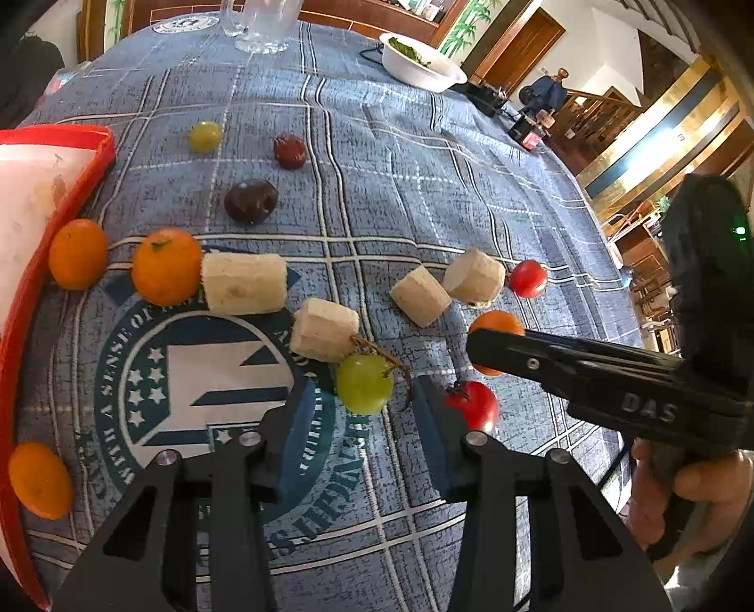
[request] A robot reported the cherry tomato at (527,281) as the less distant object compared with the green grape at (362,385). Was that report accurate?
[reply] no
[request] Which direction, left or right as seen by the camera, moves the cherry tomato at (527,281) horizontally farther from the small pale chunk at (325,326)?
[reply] right
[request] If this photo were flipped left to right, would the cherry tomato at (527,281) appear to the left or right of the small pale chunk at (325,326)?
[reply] left
